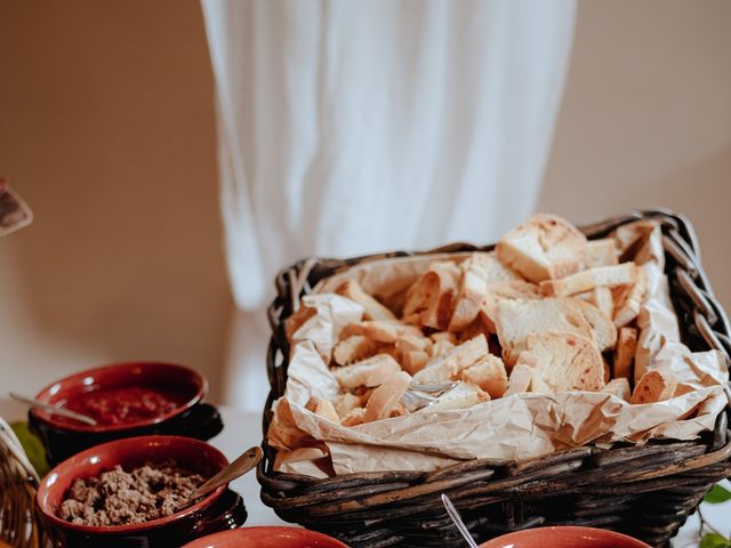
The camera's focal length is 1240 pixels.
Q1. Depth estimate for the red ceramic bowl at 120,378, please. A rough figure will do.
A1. 47 in

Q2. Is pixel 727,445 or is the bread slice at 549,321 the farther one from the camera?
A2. The bread slice at 549,321

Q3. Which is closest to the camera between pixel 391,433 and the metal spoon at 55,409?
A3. Pixel 391,433

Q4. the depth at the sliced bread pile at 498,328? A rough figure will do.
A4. 43 in

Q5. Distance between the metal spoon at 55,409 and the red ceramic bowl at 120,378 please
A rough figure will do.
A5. 4 in

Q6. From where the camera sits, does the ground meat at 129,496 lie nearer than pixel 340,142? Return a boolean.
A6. True

